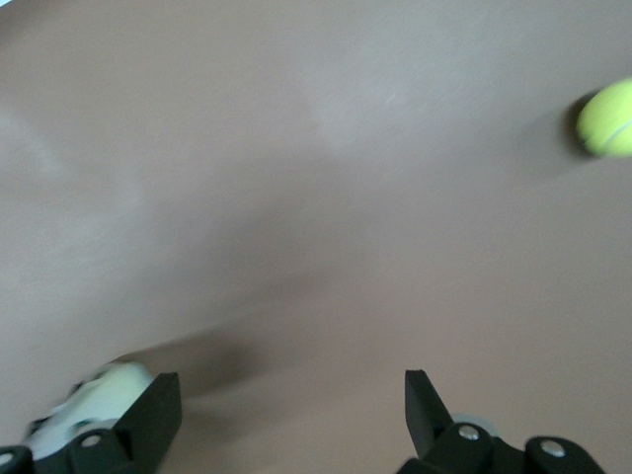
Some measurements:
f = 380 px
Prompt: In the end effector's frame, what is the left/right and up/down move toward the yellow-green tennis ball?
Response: Slide 0.281 metres right and 0.145 metres up.

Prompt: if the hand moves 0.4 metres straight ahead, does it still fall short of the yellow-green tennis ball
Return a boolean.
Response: False

